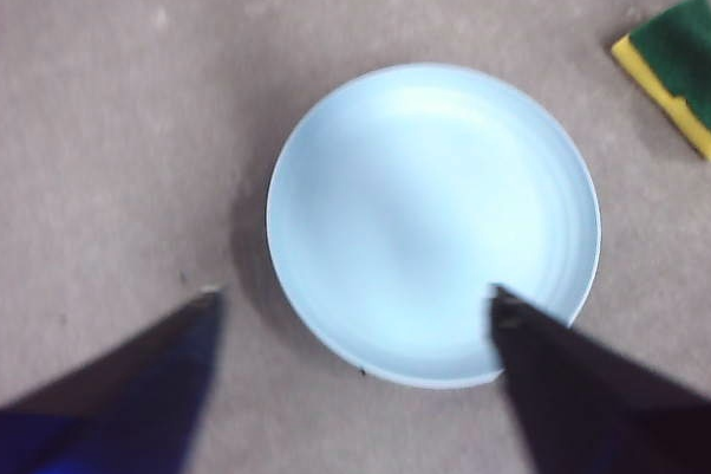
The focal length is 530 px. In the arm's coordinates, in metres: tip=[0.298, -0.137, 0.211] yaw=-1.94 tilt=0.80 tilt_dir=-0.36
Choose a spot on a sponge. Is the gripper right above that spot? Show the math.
Sponge: at (673, 54)
Where the gripper would land: (362, 386)
Offset right in the image ~ 0.215 m
Offset up in the image ~ 0.209 m
Image right, in the arm's axes = (cos(yaw), sin(yaw)) = (cos(-1.94), sin(-1.94)) = (-0.361, -0.933)
Image up, in the arm's axes = (-sin(yaw), cos(yaw)) = (0.933, -0.361)
Move = offset right * image right + offset up * image up = 0.215 * (-0.361, -0.933) + 0.209 * (0.933, -0.361) = (0.117, -0.276) m
Target = tip + move = (0.298, -0.137) + (0.117, -0.276) = (0.415, -0.413) m
Length of the move = sqrt(0.117**2 + (-0.276)**2) = 0.300 m
Lined up (within 0.02 m)? 0.300 >= 0.02, so no
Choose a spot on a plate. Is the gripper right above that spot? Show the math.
Plate: at (426, 184)
Where the gripper would land: (362, 386)
Offset right in the image ~ 0.044 m
Offset up in the image ~ 0.123 m
Image right, in the arm's axes = (cos(yaw), sin(yaw)) = (cos(-1.94), sin(-1.94)) = (-0.361, -0.933)
Image up, in the arm's axes = (-sin(yaw), cos(yaw)) = (0.933, -0.361)
Move = offset right * image right + offset up * image up = 0.044 * (-0.361, -0.933) + 0.123 * (0.933, -0.361) = (0.099, -0.085) m
Target = tip + move = (0.298, -0.137) + (0.099, -0.085) = (0.397, -0.222) m
Length of the move = sqrt(0.099**2 + (-0.085)**2) = 0.130 m
Lined up (within 0.02 m)? 0.130 >= 0.02, so no
